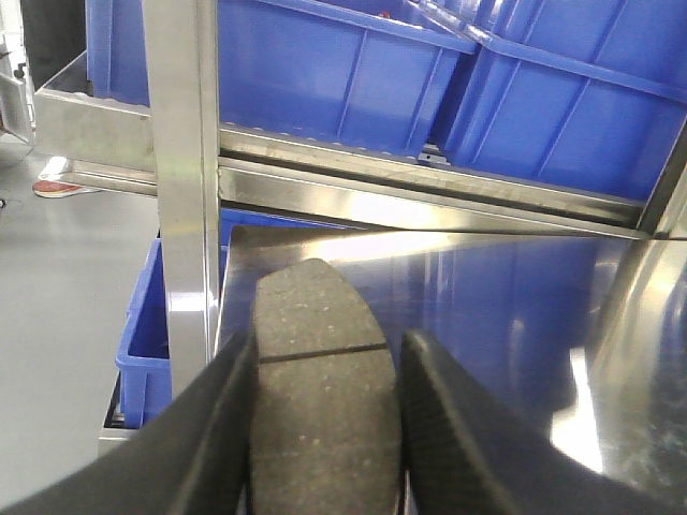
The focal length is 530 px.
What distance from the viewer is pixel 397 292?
52.7 cm

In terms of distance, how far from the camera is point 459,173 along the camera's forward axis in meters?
0.670

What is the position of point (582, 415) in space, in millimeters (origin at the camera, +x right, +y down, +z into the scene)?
(194, 139, 410)

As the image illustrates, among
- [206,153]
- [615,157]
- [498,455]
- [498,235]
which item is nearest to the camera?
[498,455]

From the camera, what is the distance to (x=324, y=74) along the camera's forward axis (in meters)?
0.672

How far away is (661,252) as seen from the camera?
2.172ft

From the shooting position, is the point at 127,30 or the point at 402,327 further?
the point at 127,30

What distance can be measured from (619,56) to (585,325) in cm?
36.5

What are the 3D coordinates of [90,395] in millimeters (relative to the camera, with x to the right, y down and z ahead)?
(-613, 413, 1370)

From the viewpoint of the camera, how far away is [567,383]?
1.441 feet

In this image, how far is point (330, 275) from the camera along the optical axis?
5.34 inches

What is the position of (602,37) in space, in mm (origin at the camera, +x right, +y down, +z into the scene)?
(333, -242, 651)

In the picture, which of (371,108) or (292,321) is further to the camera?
(371,108)

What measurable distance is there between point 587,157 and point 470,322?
0.377 meters

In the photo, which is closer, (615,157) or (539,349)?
(539,349)

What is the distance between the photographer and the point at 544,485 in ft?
0.205

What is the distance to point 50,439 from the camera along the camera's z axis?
1.244 m

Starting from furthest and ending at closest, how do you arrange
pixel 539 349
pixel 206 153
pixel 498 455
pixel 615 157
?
pixel 615 157, pixel 206 153, pixel 539 349, pixel 498 455

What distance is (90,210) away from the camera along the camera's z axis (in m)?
2.194

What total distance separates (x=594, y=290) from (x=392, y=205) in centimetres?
23.7

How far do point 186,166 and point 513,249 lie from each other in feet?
1.267

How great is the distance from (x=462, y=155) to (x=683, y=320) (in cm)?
31.8

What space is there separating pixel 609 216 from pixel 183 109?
0.577 m
